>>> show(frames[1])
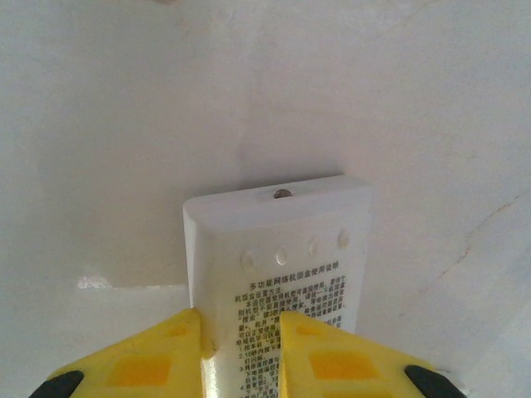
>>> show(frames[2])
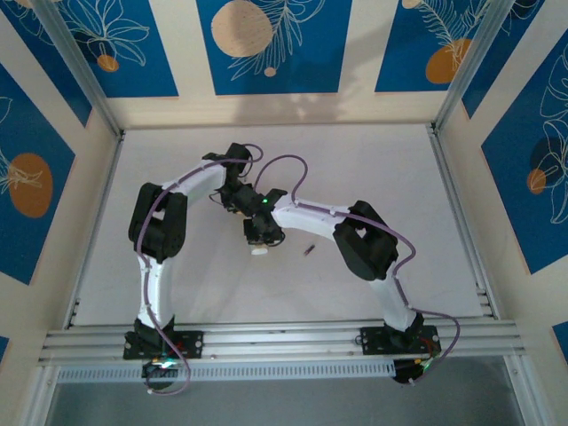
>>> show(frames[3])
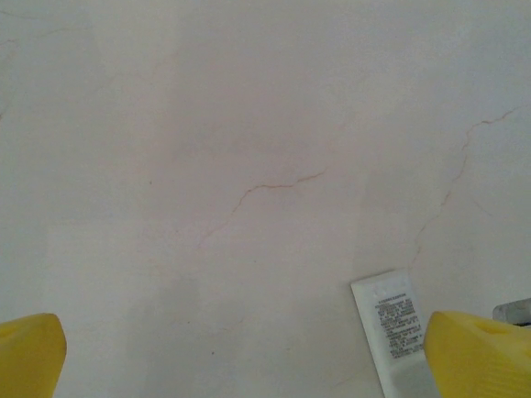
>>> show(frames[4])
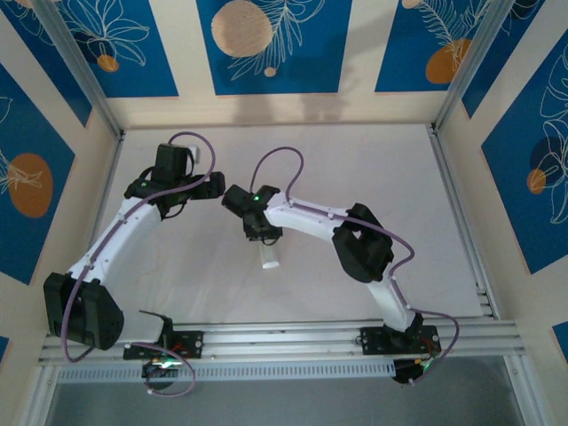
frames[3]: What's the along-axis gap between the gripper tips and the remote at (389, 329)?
13.3 cm
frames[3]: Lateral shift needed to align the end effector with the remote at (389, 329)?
right: 11.2 cm
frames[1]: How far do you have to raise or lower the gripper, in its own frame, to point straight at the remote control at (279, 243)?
up: 2.8 cm
